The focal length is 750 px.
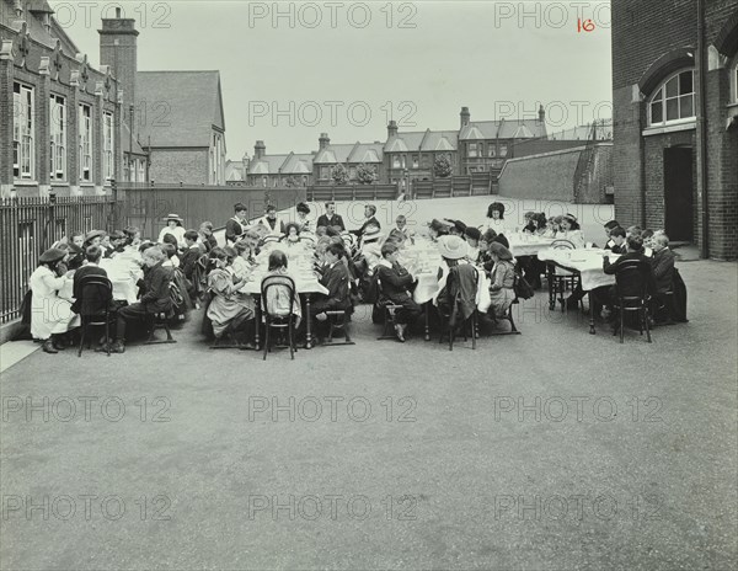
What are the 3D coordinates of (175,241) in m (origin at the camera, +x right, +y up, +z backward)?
(-3.32, 0.75, -12.78)

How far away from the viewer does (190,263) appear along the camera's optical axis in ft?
42.3

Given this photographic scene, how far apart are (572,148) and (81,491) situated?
38717 mm

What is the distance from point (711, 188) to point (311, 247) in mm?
10385

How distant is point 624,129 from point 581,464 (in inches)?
720

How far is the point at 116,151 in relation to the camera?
3294cm

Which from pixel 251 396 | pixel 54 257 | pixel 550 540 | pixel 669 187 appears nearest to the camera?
pixel 550 540

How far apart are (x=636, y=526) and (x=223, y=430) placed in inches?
142

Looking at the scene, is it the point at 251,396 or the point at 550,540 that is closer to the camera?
the point at 550,540

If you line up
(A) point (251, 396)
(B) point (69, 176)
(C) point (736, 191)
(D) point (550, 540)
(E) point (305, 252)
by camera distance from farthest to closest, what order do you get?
(B) point (69, 176) → (C) point (736, 191) → (E) point (305, 252) → (A) point (251, 396) → (D) point (550, 540)

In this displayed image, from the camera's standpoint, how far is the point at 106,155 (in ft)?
105

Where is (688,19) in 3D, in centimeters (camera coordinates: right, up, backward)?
(801, 668, -1870)

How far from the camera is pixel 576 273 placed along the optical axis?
11.8m

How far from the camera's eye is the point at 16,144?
78.2 ft

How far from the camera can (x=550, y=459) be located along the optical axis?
5.96m

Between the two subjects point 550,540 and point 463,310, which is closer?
point 550,540

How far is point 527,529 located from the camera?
4773 millimetres

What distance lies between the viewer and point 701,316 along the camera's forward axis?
1177 centimetres

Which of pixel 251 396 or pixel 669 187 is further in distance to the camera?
pixel 669 187

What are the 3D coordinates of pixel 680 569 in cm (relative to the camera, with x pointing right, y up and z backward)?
(178, -162, -427)

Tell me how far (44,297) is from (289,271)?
338 centimetres

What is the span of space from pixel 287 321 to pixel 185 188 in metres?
18.7

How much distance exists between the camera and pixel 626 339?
10.4 metres
